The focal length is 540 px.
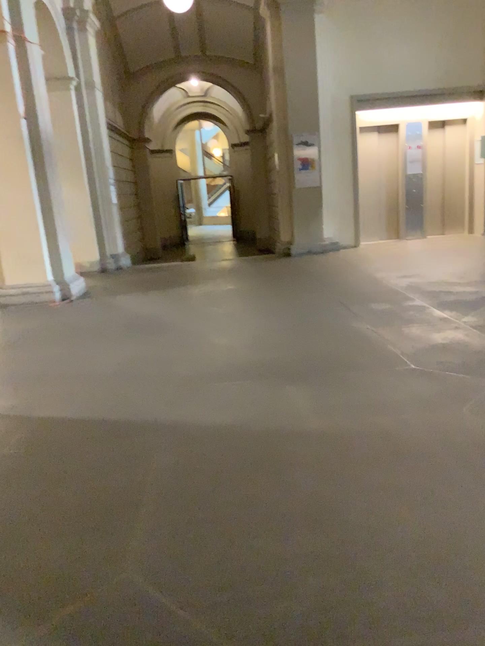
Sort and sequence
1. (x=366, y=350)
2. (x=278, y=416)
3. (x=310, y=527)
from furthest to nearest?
1. (x=366, y=350)
2. (x=278, y=416)
3. (x=310, y=527)

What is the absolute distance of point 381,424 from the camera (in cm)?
273

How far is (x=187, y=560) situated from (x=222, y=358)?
2228mm

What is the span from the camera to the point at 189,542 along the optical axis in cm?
192

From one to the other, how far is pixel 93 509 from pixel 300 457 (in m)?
0.94

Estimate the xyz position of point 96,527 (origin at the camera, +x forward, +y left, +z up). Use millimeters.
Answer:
(2055, 558, -812)

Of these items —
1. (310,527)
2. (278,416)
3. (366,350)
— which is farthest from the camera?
(366,350)

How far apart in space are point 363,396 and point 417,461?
0.79m

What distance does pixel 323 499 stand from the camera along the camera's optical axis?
83.4 inches

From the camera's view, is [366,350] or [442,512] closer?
[442,512]

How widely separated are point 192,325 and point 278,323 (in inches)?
31.4

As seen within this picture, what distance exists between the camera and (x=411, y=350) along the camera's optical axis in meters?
3.83

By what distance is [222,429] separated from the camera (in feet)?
9.37

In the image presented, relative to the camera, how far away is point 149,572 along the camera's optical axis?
1.79 meters

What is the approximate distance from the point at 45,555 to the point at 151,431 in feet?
3.34

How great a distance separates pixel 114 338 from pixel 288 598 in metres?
3.44

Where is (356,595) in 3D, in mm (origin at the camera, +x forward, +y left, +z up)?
(1619, -347, -846)

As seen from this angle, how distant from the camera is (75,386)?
366 cm

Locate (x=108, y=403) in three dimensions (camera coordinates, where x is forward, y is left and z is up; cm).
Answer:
(331, 82, -54)

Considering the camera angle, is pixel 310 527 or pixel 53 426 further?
pixel 53 426

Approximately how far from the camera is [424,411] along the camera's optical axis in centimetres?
284

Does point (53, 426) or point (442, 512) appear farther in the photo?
point (53, 426)

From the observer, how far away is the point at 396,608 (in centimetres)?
156
